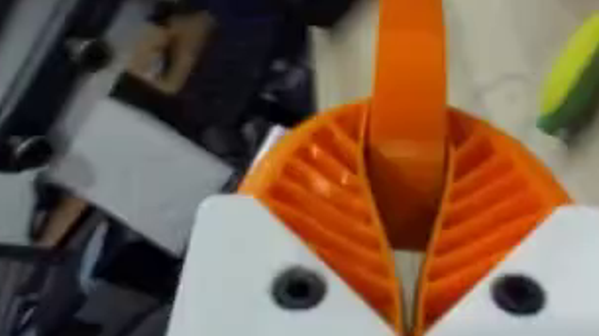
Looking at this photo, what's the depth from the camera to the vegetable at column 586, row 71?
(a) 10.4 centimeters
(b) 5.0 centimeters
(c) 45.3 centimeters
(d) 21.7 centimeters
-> c
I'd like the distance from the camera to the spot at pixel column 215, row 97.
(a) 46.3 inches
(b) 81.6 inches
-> a
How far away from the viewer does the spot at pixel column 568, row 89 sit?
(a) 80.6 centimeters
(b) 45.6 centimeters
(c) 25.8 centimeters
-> b
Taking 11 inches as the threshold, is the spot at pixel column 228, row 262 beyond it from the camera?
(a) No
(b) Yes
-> a
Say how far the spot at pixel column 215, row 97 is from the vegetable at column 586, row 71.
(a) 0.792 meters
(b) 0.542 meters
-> a
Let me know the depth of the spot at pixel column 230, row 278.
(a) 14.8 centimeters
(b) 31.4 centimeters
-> a
